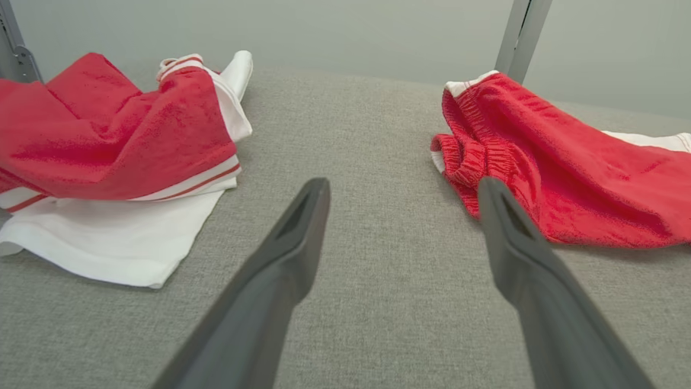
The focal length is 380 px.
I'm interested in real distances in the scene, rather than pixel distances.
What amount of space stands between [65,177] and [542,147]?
30.3 centimetres

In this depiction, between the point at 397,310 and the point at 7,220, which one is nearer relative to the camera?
the point at 397,310

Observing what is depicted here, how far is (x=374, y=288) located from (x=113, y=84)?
0.25 m

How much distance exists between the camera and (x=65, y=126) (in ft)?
0.78

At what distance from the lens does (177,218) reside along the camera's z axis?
0.823 ft

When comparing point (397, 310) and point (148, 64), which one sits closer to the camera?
point (397, 310)

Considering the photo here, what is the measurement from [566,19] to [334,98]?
58.5cm

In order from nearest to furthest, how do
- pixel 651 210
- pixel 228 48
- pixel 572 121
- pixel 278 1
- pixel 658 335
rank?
pixel 658 335
pixel 651 210
pixel 572 121
pixel 278 1
pixel 228 48

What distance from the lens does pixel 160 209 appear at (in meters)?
0.26

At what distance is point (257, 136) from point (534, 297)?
0.29 meters

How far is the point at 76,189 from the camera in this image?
0.23 metres

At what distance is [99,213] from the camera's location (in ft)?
0.82

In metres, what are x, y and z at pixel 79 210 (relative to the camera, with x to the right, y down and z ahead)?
(-0.163, 0.009, 0.248)

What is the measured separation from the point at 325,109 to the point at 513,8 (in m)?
0.54

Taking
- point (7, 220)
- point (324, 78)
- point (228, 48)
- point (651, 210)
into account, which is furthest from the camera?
point (228, 48)

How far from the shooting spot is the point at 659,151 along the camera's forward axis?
31.0 cm

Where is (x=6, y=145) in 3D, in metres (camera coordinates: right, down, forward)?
(-0.188, -0.028, 0.222)

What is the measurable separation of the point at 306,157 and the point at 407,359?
0.17 m

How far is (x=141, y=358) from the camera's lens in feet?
0.64

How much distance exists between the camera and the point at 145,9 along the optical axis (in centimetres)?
73.3

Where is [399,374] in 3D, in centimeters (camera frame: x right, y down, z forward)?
(2.8, 9.0, 19.0)

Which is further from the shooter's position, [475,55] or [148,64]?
[475,55]

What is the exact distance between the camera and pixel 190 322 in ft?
0.68
